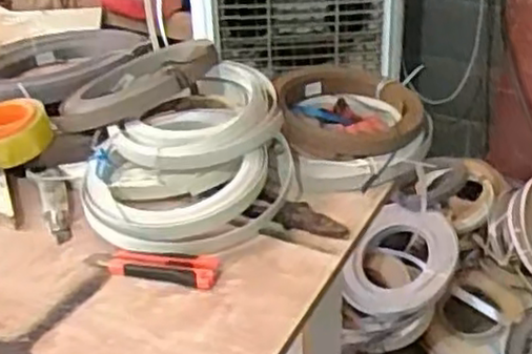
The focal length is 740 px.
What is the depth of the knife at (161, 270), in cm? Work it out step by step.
Edges: (86, 261), (220, 271)
Physical size across the line of sight ≈ 14.2 cm
Size in pixels = √((220 − 86)² + (271 − 261)²) = 134 px
Depth = focal length × physical size ÷ size in pixels = 740 × 14.2 ÷ 134 = 78.4 cm
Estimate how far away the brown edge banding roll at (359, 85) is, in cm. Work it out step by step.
Edges: (283, 117), (423, 104)
Physical size across the line of sight ≈ 19.9 cm
Size in pixels = √((423 − 283)² + (117 − 104)²) = 141 px
Depth = focal length × physical size ÷ size in pixels = 740 × 19.9 ÷ 141 = 104.4 cm
